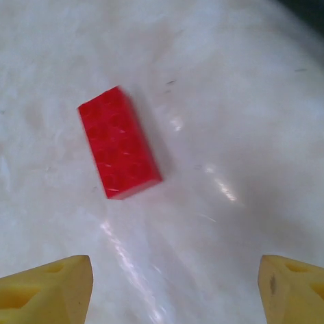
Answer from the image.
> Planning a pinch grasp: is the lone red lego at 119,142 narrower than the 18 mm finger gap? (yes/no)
No.
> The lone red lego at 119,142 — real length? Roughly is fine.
64 mm.
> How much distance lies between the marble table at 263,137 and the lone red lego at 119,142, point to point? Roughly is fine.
That's roughly 84 mm.
